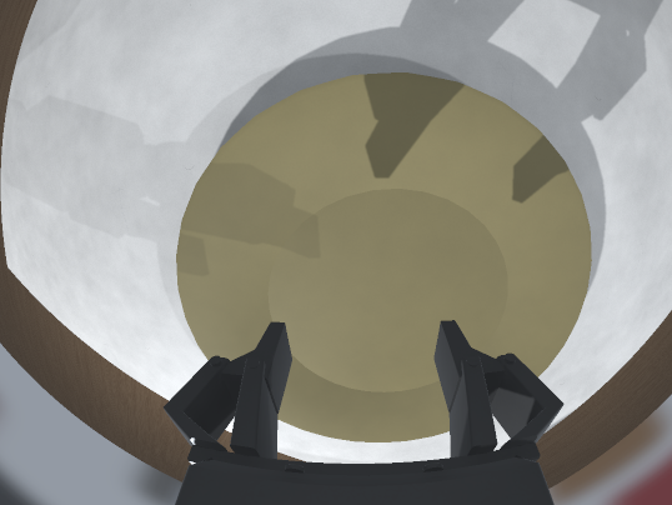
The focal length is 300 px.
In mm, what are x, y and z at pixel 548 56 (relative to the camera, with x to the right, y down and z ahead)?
(112, -110, 106)

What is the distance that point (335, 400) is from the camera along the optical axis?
21.0 cm

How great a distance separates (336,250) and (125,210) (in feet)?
0.49

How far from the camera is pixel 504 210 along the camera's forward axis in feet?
0.46

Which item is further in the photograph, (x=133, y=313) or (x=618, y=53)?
(x=133, y=313)

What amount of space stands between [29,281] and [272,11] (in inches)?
14.86

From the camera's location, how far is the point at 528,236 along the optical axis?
141 mm

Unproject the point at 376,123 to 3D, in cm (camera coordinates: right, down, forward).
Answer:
(1.7, -5.8, 12.4)

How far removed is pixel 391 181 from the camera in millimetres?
142

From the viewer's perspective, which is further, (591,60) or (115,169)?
(115,169)

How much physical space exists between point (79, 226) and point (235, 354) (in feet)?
0.55

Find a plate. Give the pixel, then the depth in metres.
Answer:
(384, 246), 0.158 metres

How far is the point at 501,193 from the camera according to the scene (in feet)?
0.44

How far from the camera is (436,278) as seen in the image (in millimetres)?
163

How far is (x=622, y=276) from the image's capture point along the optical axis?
0.15 metres

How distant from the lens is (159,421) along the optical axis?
6.619 ft

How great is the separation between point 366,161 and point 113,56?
0.595 ft
